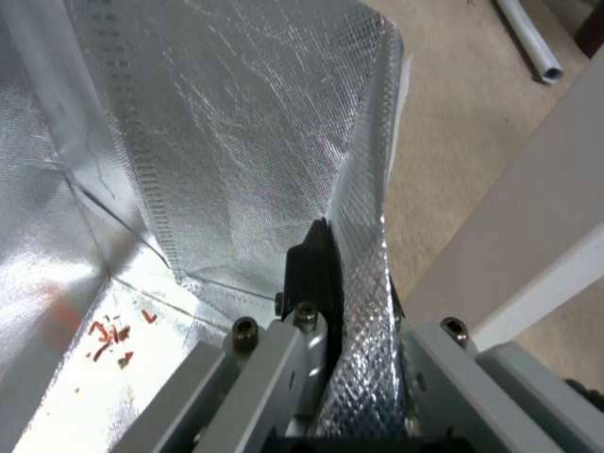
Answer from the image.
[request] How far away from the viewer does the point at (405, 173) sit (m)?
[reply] About 0.482m
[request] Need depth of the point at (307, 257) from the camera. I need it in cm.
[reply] About 11.6cm
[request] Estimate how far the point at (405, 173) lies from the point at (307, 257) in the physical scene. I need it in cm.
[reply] About 40.5cm
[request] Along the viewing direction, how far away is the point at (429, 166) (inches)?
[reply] About 19.9in
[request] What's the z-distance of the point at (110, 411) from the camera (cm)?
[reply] About 25.9cm
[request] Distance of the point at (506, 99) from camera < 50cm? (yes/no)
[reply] No
